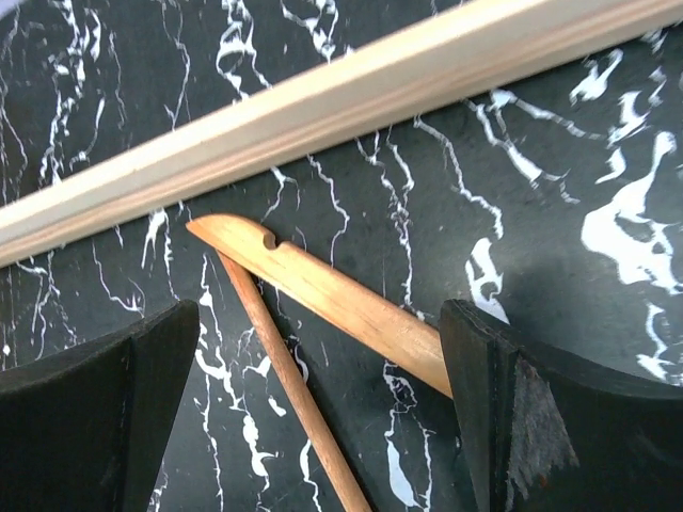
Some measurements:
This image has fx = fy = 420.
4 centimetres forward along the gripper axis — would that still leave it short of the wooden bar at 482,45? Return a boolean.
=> true
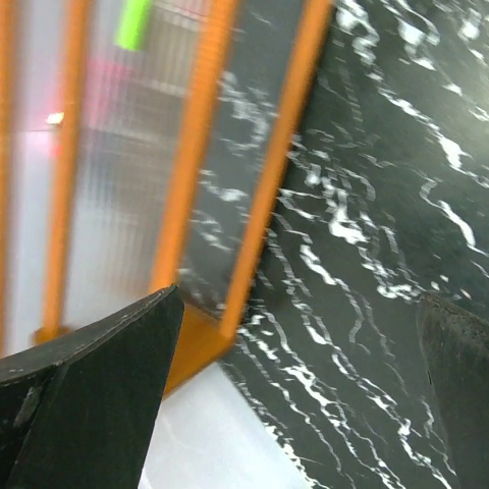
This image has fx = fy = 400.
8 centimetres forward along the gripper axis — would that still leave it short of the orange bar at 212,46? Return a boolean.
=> true
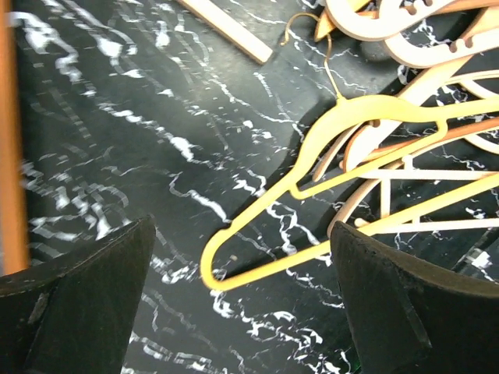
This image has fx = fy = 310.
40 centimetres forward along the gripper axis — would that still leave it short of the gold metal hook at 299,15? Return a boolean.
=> false
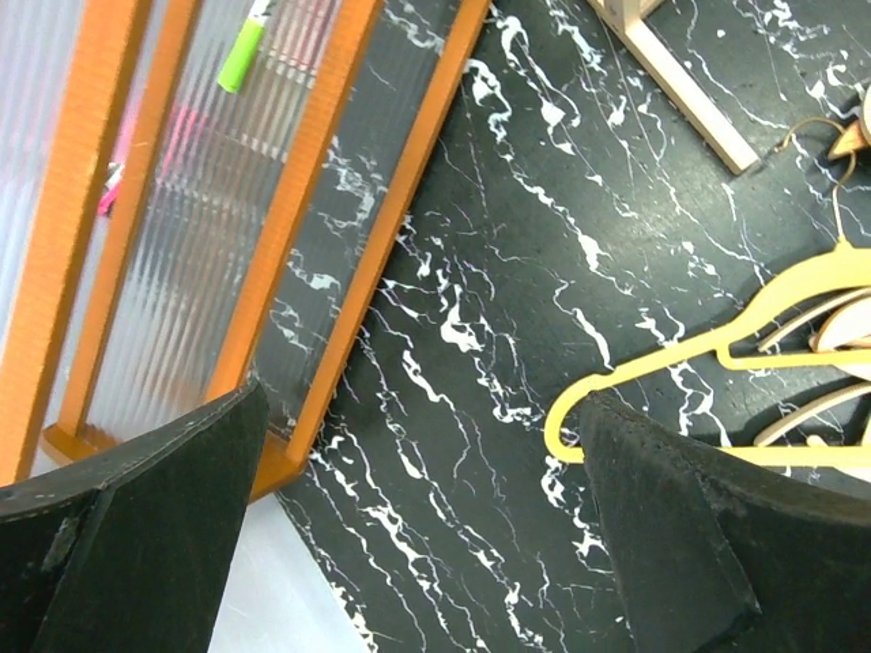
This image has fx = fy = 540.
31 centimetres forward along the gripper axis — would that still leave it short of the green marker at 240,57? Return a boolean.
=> false
